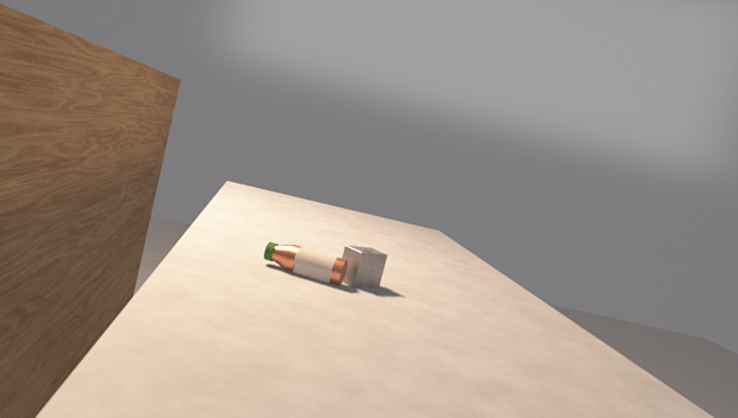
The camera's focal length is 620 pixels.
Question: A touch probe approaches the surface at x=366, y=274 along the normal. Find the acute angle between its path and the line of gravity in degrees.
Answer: about 90 degrees

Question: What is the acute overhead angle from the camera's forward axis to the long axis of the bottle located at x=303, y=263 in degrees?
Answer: about 81 degrees

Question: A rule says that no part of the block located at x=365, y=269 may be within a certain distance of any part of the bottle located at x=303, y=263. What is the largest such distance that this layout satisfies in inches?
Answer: about 0.2 inches

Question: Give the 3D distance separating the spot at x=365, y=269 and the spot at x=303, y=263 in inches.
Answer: about 4.1 inches

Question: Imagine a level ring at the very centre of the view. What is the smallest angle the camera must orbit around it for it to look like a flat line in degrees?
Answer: about 6 degrees

